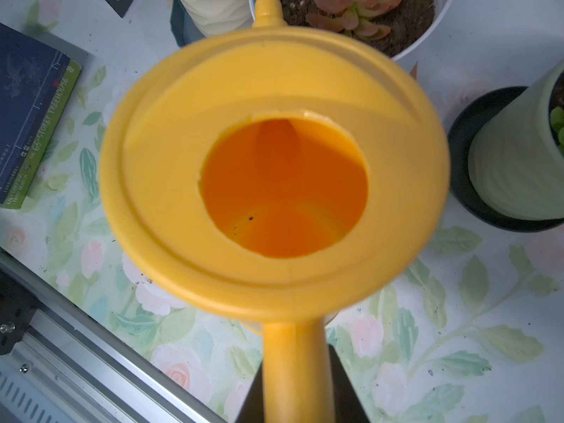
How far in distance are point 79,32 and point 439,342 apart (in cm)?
56.7

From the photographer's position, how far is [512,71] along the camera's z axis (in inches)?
9.35

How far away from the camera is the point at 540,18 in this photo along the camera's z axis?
0.24 meters

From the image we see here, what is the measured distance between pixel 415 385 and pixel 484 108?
262mm

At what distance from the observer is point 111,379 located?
280 millimetres

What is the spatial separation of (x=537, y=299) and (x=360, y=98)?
0.928 feet

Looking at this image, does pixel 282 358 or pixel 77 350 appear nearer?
pixel 282 358

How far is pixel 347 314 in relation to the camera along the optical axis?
0.24 metres

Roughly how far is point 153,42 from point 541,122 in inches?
16.01

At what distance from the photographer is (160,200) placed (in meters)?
0.06

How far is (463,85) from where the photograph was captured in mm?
245

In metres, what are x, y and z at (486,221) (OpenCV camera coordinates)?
(0.193, 0.009, 0.213)

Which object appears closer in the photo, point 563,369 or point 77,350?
point 563,369

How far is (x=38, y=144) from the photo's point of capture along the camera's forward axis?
0.32m

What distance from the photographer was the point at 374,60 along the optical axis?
7.0 cm

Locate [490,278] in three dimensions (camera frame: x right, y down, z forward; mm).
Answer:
(203, 61, 218)

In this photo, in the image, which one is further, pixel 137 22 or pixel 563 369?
pixel 137 22
